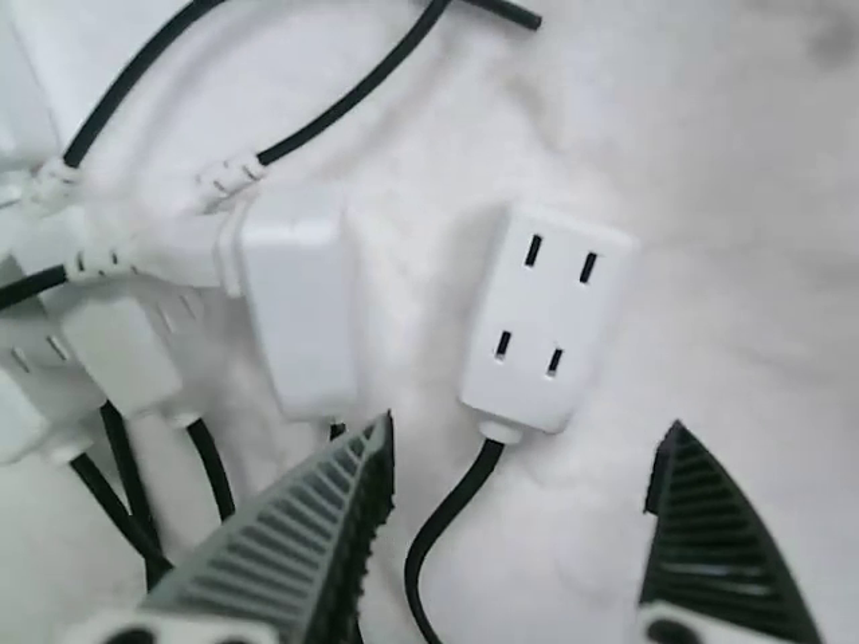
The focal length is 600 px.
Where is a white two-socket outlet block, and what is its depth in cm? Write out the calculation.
Location: (544, 322)
Edges: (504, 420), (576, 222)
Apparent size = sqrt((576 - 504)^2 + (420 - 222)^2) = 211 px
Real size ≈ 4.9 cm
Depth = focal length * real size / apparent size = 600 * 4.9 / 211 = 13.9 cm
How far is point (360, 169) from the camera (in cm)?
15.0
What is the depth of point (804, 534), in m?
0.158
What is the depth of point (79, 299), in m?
0.136
